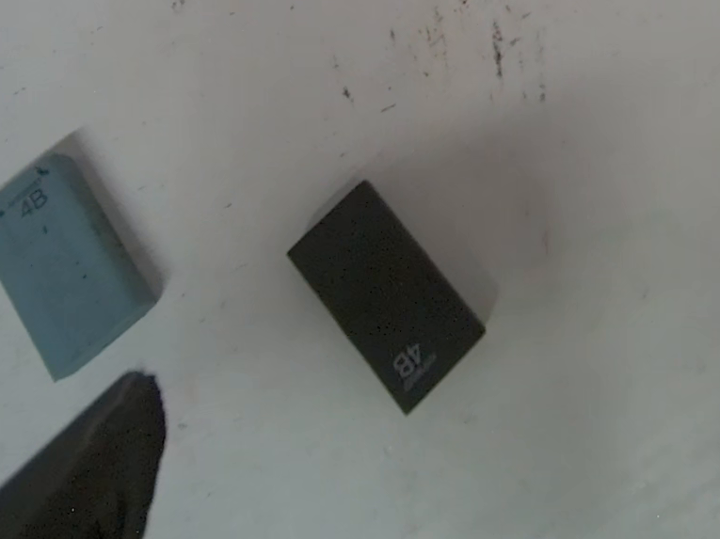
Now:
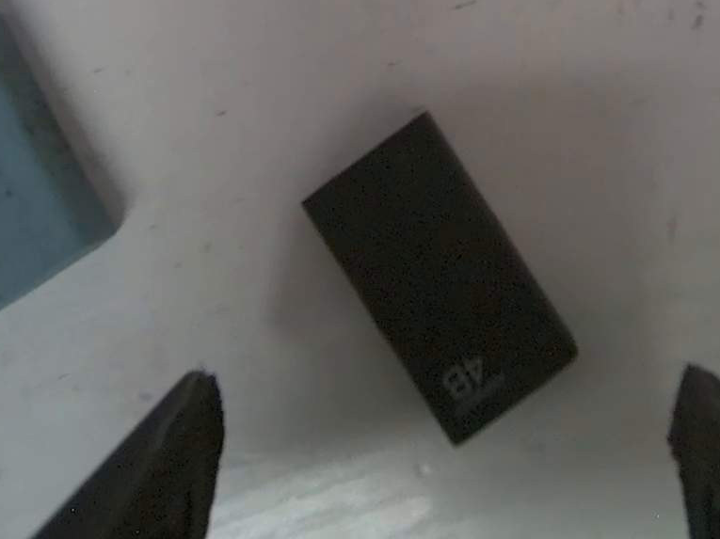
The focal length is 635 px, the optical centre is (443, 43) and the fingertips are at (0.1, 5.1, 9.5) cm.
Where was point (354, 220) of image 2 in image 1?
[322, 261]
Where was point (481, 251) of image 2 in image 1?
[411, 267]
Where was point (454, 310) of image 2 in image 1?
[397, 314]
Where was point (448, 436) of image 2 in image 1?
[400, 408]
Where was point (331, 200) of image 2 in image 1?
[306, 249]
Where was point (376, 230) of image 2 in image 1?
[338, 267]
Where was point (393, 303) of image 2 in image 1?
[355, 316]
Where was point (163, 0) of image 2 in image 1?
[184, 133]
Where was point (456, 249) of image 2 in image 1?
[393, 269]
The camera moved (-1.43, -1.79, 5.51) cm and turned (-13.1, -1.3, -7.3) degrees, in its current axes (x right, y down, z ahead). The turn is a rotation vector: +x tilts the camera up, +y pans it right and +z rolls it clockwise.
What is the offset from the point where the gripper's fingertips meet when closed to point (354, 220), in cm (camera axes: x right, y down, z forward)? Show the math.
Match in image 1: (322, 261)
Lens distortion: small
With the camera's turn undone = (322, 261) rotated by (13.1, 1.3, 7.3) degrees = (326, 93)
Disparity in y = 93 − 220 = -127 px
Pixels from centre = 93 − 43 = 50 px
Depth = (focal length × move down − pixels from centre × move ahead) ÷ disparity = (635 × (-1.79) − 50 × 5.51) ÷ (-127) = (-1136.65 − 275.5) ÷ (-127) = -1412.15 ÷ (-127) = 11.1 cm
Right of the camera ≈ -1.6 cm
Down from the camera ≈ 2.9 cm
From the fingertips = (right, down, depth) − fingertips = (-1.6, 2.9, 11.1) − (0.1, 5.1, 9.5) = (-1.7, -2.2, 1.6) cm
Between the fingers? no
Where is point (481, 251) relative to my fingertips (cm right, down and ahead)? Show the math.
Match in image 1: (411, 267)
Lens distortion: small
With the camera's turn undone = (411, 267) rotated by (13.1, 1.3, 7.3) degrees = (409, 109)
Disparity in y = 109 − 251 = -142 px
Pixels from centre = 109 − 43 = 66 px
Depth = (focal length × move down − pixels from centre × move ahead) ÷ disparity = (635 × (-1.79) − 66 × 5.51) ÷ (-142) = (-1136.65 − 363.66) ÷ (-142) = -1500.31 ÷ (-142) = 10.6 cm
Right of the camera ≈ 0.6 cm
Down from the camera ≈ 3.2 cm
From the fingertips = (right, down, depth) − fingertips = (0.6, 3.2, 10.6) − (0.1, 5.1, 9.5) = (0.5, -1.9, 1.1) cm
Between the fingers? no
